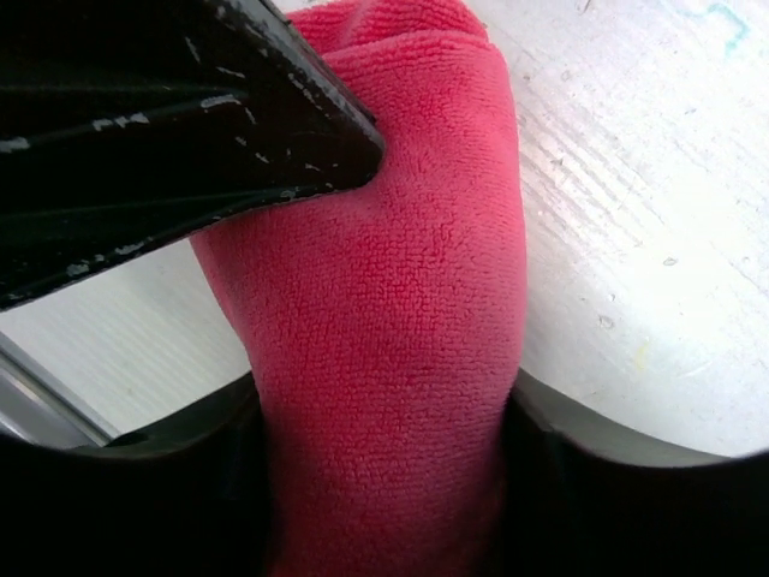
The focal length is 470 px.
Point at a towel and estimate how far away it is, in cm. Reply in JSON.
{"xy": [373, 299], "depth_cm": 9.1}
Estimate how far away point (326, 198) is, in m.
0.10
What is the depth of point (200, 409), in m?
0.09
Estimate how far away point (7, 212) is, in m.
0.06
